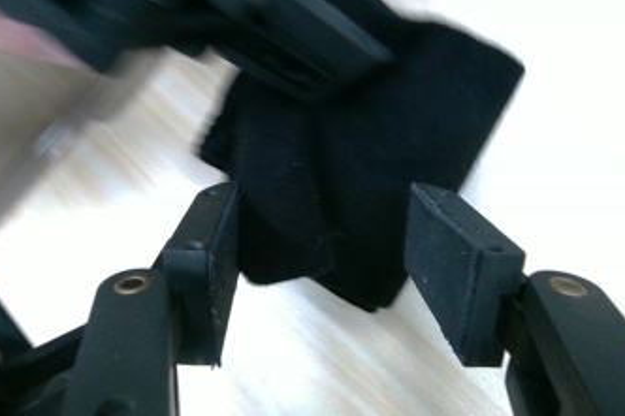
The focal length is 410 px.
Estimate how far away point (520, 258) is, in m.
0.063
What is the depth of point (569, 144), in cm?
13.4
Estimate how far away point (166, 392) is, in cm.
4.7
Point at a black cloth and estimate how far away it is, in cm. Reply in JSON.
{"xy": [324, 159], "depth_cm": 9.8}
